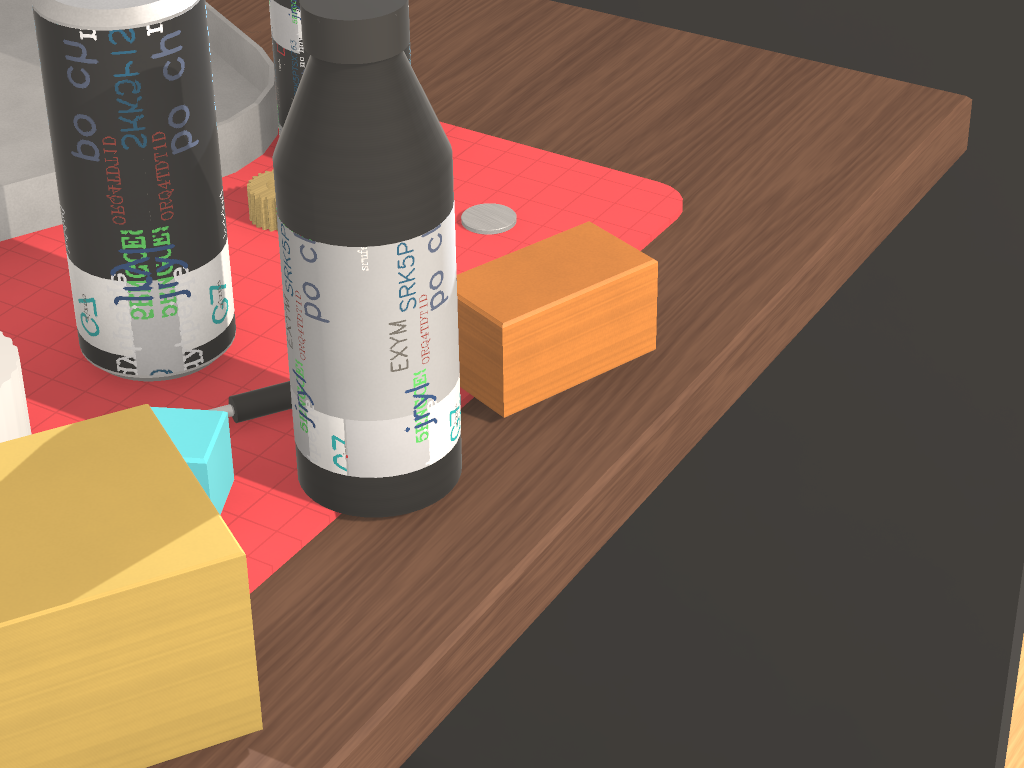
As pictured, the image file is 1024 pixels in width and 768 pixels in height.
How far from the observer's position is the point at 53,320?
78.9 centimetres

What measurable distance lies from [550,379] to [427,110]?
130 mm

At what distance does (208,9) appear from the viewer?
0.956 m

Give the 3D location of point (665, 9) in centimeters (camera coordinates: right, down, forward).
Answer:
(7.9, -19.2, 115.8)

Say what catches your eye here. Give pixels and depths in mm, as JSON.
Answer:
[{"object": "coin", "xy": [488, 218], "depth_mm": 841}]

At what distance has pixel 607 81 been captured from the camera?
3.113ft

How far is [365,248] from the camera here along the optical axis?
63.8cm

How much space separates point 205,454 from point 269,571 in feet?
0.130

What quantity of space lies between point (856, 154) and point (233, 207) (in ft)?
0.803

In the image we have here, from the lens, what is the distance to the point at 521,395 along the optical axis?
73.3 cm

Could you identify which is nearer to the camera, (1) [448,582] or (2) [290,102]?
(1) [448,582]

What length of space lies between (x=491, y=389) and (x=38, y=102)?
11.54 inches

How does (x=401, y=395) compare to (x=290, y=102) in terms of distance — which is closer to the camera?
(x=401, y=395)

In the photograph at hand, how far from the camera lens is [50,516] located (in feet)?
1.938

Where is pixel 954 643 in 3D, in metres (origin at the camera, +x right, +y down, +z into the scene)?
(0.247, 0.145, 1.262)

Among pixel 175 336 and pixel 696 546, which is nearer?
pixel 175 336

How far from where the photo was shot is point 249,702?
60.3cm

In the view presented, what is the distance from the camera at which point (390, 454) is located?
2.223ft
